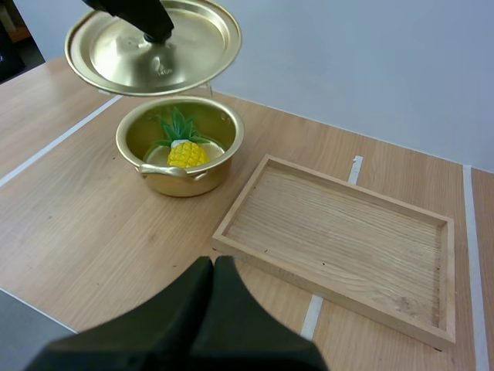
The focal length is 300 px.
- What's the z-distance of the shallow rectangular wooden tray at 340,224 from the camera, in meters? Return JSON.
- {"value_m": 0.380}
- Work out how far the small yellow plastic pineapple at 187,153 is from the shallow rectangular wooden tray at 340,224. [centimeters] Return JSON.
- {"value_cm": 21.5}
